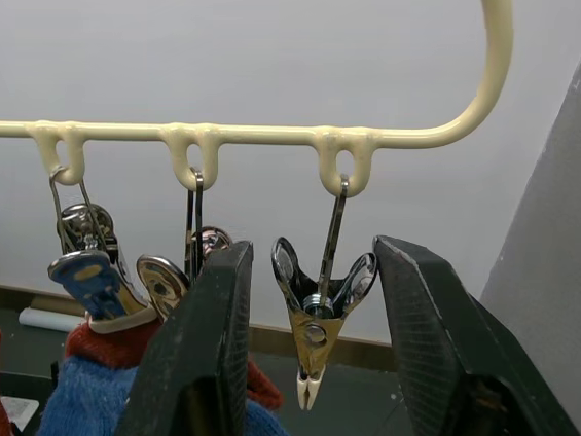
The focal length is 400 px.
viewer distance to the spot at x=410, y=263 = 0.083 meters.
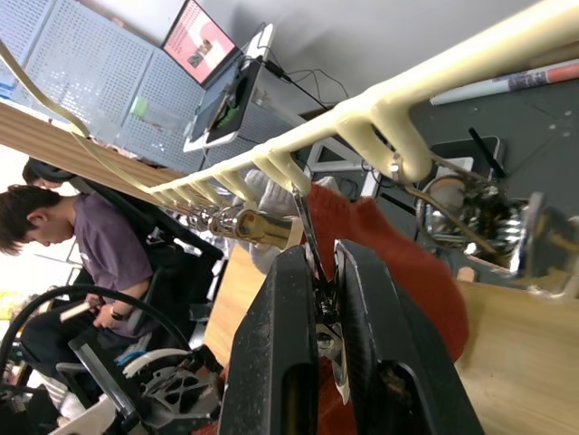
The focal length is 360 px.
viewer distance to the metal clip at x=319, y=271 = 0.096 meters.
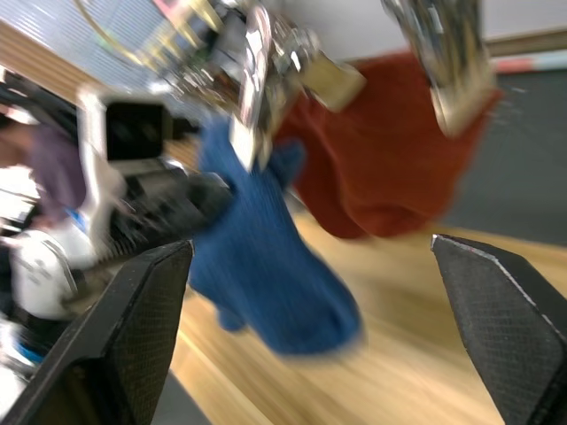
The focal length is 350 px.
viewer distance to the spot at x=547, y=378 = 0.060 meters.
